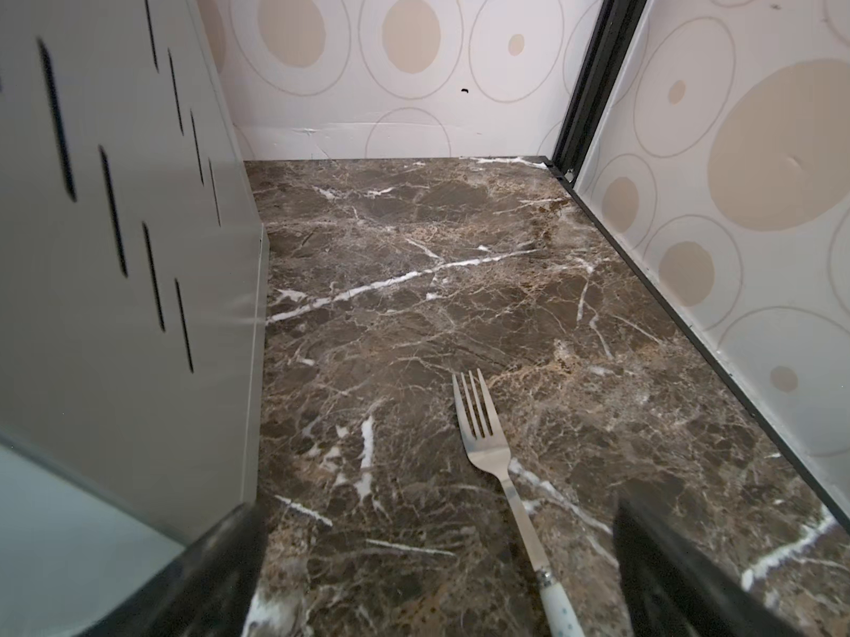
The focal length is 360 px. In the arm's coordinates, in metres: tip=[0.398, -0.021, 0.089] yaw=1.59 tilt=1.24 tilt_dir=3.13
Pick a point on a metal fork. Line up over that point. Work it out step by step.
Metal fork: pixel (483, 436)
Going straight down, the gripper lands at: (419, 580)
Error right in the picture ≈ 0.032 m
Error up in the picture ≈ 0.059 m
Picture right, in the arm's axes = (cos(yaw), sin(yaw)) = (cos(1.59), sin(1.59)) = (-0.019, 1.000)
Picture up, in the arm's axes = (-sin(yaw), cos(yaw)) = (-1.000, -0.019)
Move = error right × picture right + error up × picture up = 0.032 × (-0.019, 1.000) + 0.059 × (-1.000, -0.019) = (-0.060, 0.031) m
New position = tip + move = (0.398, -0.021) + (-0.060, 0.031) = (0.338, 0.010) m
Distance to move = √((-0.060)² + 0.031²) = 0.068 m
Lined up already (within 0.02 m)? 0.068 ≥ 0.02, so no
